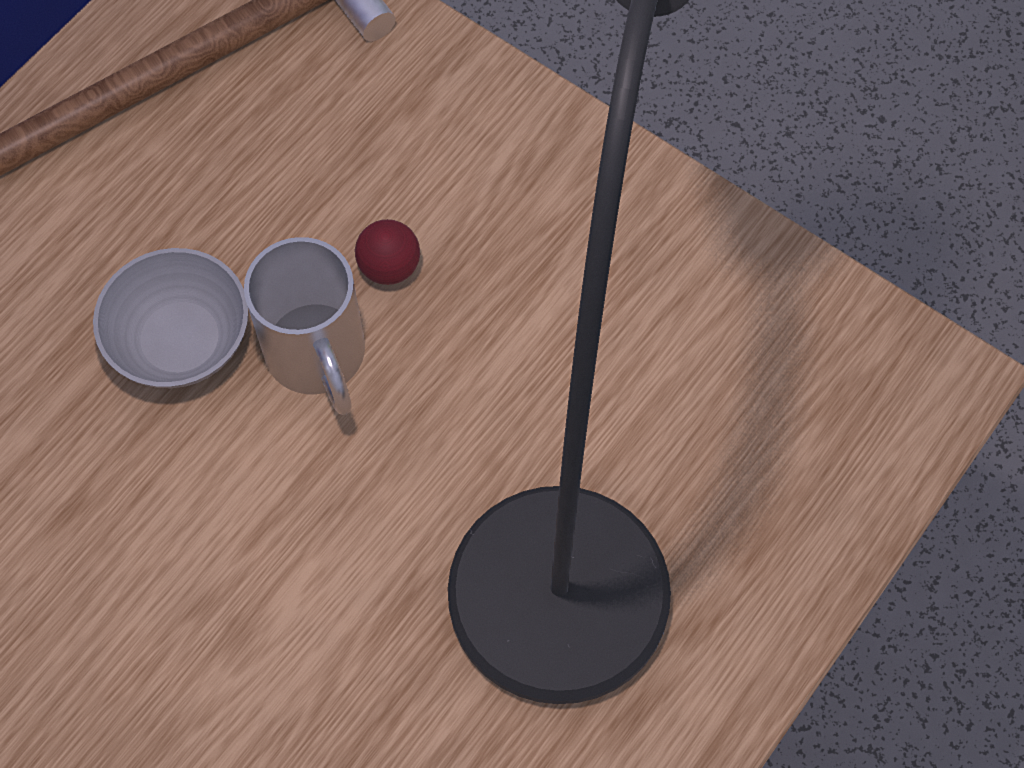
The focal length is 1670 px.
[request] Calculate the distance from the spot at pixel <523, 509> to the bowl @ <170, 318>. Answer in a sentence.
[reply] distance from the spot at pixel <523, 509> to the bowl @ <170, 318> is roughly 269 mm
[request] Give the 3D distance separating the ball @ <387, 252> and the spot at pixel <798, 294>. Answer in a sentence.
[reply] The spot at pixel <798, 294> lies at a distance from the ball @ <387, 252> of about 272 mm.
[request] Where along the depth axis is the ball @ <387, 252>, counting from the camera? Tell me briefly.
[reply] Measured from the camera, the ball @ <387, 252> is 1070 mm away.
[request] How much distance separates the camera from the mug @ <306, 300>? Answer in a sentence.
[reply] The distance between the lens and the mug @ <306, 300> is 1089 mm.
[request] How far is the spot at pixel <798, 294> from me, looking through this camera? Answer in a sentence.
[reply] The distance between the lens and the spot at pixel <798, 294> is 1103 mm.
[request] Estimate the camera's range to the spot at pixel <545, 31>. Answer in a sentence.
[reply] The range from the camera to the spot at pixel <545, 31> is 1954 mm.
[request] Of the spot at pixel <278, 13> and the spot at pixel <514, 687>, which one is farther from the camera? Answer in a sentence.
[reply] Between the spot at pixel <514, 687> and the spot at pixel <278, 13>, the object deeper in the scene is the spot at pixel <278, 13>.
